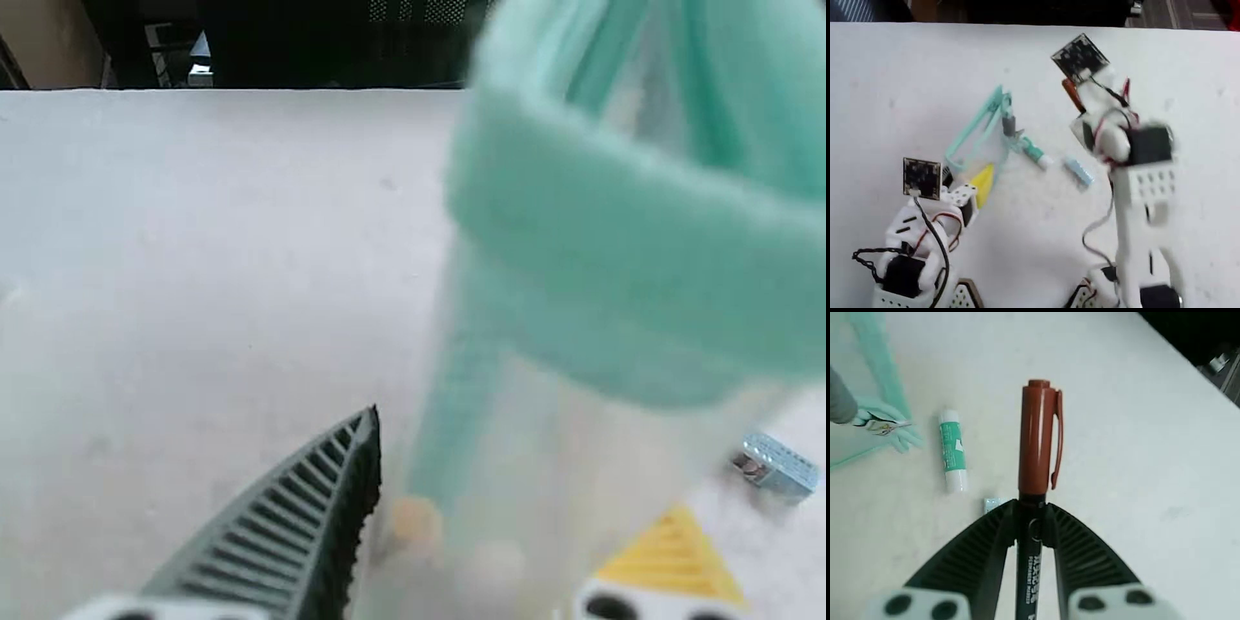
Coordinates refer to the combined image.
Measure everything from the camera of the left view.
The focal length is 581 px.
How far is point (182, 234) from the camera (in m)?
0.330
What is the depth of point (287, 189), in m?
0.365
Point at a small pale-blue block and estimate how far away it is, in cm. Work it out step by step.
Location: (775, 463)
Edge pixels: (763, 491), (788, 448)
Size in the image = √((788 - 763)² + (491 - 448)²) = 50 px
Real size ≈ 2.2 cm
Depth = focal length · real size / size in the image = 581 · 2.2 / 50 = 25.6 cm
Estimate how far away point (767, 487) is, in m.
0.257
